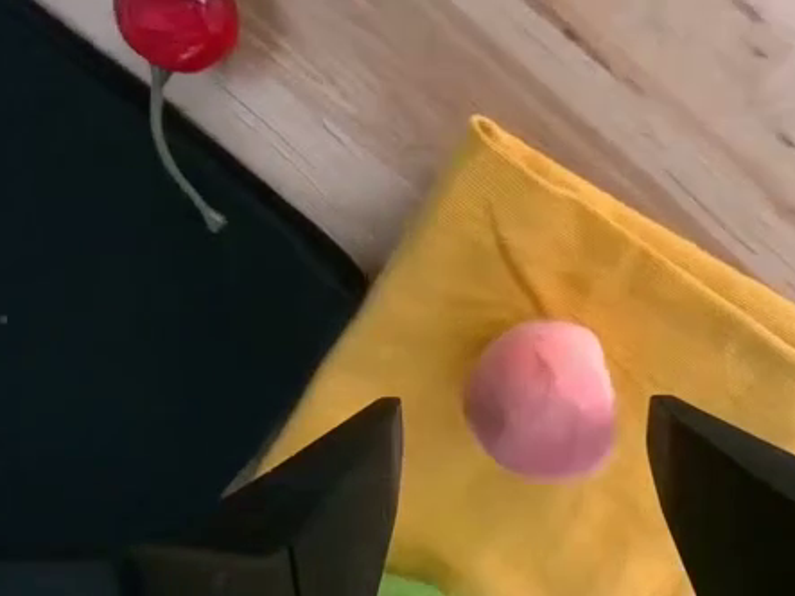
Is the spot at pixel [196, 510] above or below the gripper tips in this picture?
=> Below
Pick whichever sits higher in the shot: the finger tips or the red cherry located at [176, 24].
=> The red cherry located at [176, 24]
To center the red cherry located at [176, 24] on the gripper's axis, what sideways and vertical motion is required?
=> 6.7cm to the left and 7.0cm up
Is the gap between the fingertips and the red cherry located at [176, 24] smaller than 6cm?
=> No
